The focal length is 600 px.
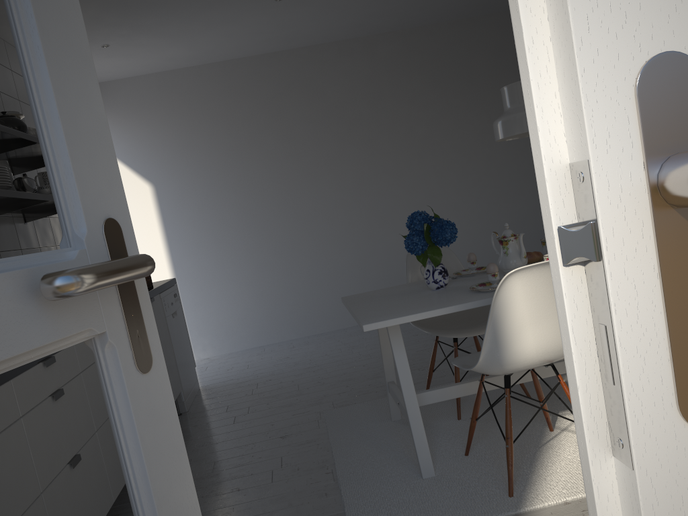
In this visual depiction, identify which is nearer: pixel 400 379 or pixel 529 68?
pixel 529 68

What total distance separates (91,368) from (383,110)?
12.7 feet

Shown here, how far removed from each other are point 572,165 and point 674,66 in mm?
73

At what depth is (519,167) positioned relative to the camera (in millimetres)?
5618

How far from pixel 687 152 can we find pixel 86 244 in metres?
0.67

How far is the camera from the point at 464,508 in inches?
80.5

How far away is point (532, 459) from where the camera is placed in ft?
7.54

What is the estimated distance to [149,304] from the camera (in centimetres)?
86

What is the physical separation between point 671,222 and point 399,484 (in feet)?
7.01

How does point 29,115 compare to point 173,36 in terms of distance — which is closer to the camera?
point 29,115

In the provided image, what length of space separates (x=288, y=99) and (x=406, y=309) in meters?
3.57

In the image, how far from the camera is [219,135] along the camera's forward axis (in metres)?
5.31

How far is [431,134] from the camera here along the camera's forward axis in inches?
217

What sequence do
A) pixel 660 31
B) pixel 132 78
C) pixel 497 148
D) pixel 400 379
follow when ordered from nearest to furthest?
pixel 660 31 < pixel 400 379 < pixel 132 78 < pixel 497 148

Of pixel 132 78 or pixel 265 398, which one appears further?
pixel 132 78

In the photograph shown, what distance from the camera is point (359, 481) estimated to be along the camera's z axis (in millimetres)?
2404

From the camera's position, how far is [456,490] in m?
2.18

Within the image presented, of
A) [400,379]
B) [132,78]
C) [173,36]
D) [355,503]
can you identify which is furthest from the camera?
[132,78]

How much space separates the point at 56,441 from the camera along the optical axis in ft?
6.33

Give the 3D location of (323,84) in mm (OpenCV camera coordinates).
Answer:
(-185, -1768, 5361)

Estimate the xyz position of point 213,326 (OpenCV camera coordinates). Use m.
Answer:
(-1.20, 0.42, 5.48)

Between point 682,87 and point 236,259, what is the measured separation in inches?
206

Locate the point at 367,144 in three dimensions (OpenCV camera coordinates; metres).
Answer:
(0.22, -1.26, 5.45)
